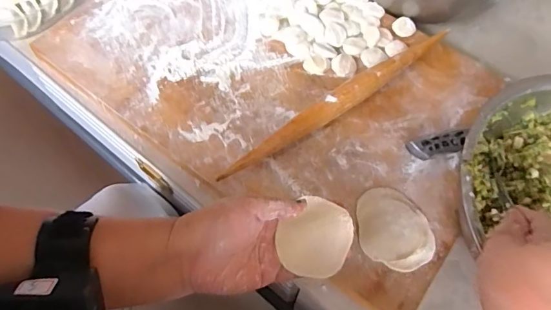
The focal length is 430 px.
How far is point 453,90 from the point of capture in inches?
22.28

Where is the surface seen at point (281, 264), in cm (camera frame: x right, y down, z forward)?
(0.5, 9.0, 35.9)

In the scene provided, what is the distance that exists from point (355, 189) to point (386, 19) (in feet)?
0.894

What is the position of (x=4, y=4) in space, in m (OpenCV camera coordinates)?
(-0.381, -0.211, 0.611)

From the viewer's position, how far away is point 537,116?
491 millimetres

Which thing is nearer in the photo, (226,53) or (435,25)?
(226,53)

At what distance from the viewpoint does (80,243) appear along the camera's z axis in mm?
308

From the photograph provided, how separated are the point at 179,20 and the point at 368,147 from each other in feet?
1.034

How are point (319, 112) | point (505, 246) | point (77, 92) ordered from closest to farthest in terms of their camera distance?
point (505, 246), point (319, 112), point (77, 92)

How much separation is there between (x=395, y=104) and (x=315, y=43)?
136 mm

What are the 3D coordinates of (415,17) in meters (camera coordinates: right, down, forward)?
(0.200, -0.197, 0.620)

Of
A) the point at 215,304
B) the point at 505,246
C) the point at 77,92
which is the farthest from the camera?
the point at 215,304

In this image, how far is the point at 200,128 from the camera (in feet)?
1.696

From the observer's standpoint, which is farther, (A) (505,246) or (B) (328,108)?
(B) (328,108)

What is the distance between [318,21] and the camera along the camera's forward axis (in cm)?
59.2

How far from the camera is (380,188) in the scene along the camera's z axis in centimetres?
48.6

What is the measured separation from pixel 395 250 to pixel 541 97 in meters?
0.229

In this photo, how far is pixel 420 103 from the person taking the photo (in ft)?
1.808

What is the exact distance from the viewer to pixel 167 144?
0.509 metres

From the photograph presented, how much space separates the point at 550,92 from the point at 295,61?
294mm

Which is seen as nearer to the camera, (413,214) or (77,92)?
(413,214)

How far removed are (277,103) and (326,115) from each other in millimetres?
70

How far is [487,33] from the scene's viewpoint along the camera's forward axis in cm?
66.0
